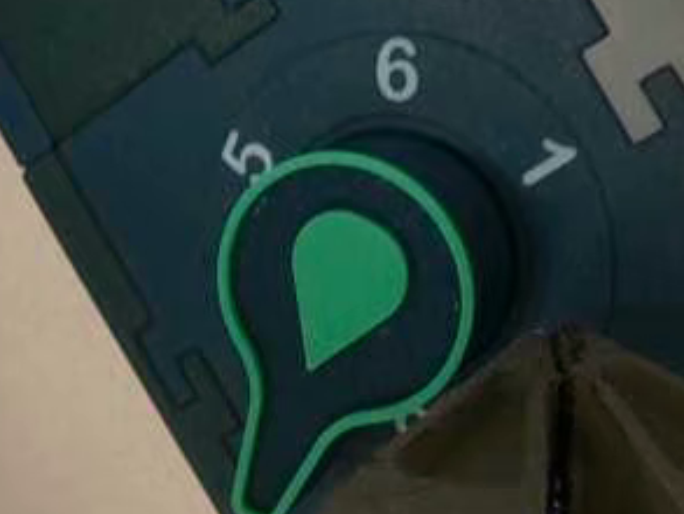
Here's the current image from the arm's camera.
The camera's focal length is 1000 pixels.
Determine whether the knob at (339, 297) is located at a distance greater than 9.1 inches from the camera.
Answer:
No
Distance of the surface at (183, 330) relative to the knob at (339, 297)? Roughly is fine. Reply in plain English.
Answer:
My estimate is 2 inches.
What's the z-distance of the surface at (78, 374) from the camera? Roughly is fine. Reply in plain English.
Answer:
12 inches or so.
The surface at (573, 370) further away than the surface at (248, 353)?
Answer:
No
